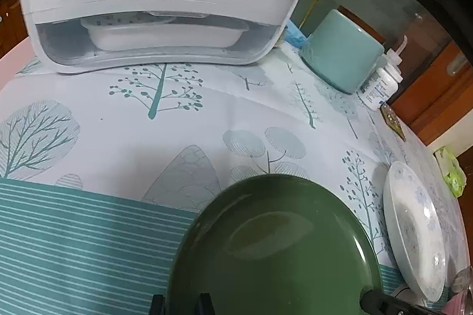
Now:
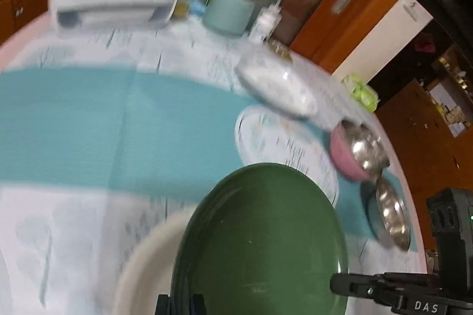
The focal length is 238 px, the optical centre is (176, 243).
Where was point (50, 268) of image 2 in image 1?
out of view
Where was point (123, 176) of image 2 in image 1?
out of view
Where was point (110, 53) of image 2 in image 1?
[154, 154]
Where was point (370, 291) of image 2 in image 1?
moved
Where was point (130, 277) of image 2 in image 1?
out of view
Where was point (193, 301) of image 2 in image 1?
on the gripper
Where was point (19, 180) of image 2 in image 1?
out of view
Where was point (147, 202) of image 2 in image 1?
out of view
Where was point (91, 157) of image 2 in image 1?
out of view
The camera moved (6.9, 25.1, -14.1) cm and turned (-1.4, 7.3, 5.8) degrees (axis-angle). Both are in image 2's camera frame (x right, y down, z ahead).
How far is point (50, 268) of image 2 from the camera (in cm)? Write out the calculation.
Same point in image 1: out of view, so can't triangulate
Depth ~ 18.3 cm
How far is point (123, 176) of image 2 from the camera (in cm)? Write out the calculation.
Same point in image 1: out of view, so can't triangulate
Depth ~ 22.4 cm
